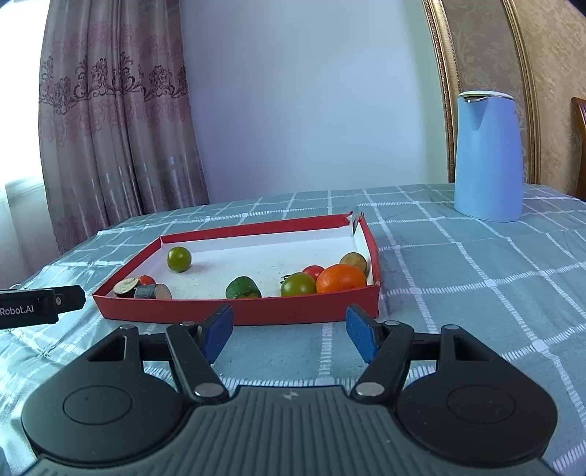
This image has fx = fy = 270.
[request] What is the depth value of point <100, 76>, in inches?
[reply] The depth is 29.2 inches.
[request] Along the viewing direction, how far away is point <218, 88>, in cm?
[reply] Close to 120.3 centimeters.
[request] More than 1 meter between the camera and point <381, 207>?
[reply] no
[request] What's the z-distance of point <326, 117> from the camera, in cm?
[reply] 108.4 centimeters or so.
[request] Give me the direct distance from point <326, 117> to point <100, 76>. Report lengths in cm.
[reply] Just about 98.1 centimeters.
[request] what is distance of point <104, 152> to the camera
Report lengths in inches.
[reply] It's 33.6 inches away.
